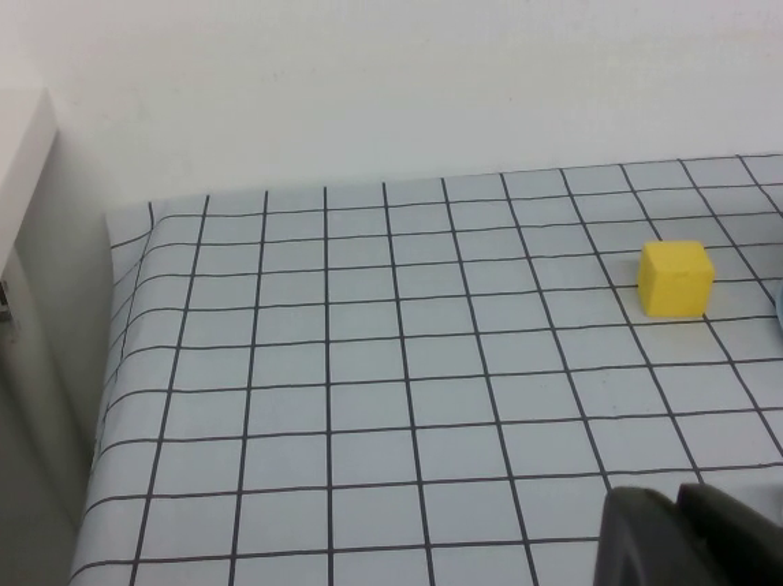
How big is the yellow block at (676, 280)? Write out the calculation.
True size ≈ 4.9 cm
Edge pixels: (676, 242), (676, 316)
Apparent size = 316 - 242 = 74 px
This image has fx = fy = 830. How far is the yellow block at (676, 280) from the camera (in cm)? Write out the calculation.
Depth = focal length × true size / apparent size = 830 × 4.9 / 74 = 55.0 cm
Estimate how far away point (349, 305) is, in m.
0.592
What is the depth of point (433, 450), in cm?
48.1
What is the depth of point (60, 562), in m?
1.055
